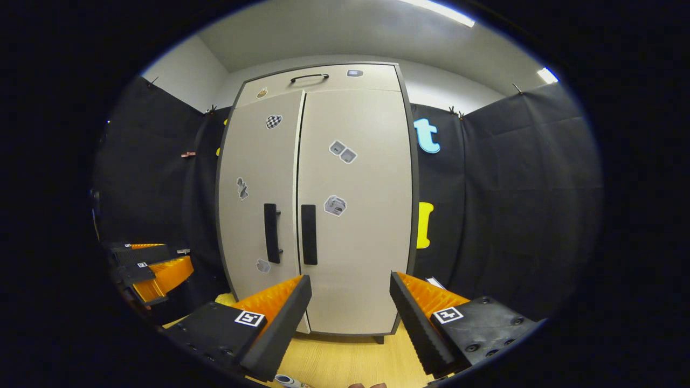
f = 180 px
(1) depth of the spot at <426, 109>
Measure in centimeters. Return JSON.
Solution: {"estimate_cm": 102.4}
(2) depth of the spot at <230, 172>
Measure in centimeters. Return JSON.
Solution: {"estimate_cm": 34.9}
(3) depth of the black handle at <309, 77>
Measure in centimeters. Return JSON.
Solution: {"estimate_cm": 38.4}
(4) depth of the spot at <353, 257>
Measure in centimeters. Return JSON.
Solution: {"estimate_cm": 33.5}
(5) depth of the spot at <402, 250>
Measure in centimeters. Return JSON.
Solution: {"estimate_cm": 34.0}
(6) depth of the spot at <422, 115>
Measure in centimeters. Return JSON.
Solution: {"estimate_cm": 101.3}
